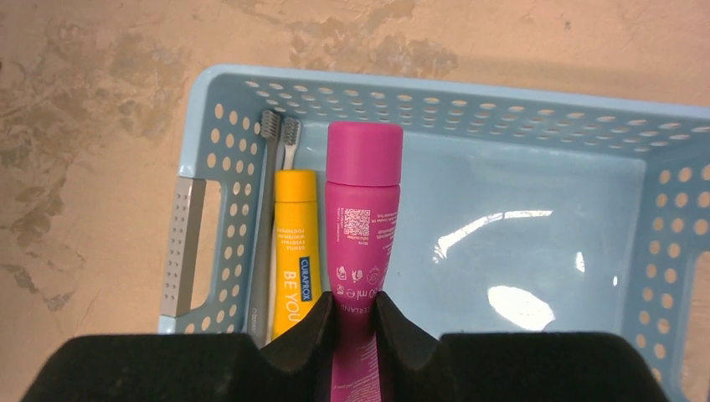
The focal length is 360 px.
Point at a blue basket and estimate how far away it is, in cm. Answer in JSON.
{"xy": [551, 242], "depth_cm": 25.2}
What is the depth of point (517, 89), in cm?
17.8
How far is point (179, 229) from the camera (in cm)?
20.2
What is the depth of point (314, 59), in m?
0.280
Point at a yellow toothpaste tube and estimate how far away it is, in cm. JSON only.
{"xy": [294, 182], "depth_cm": 24.7}
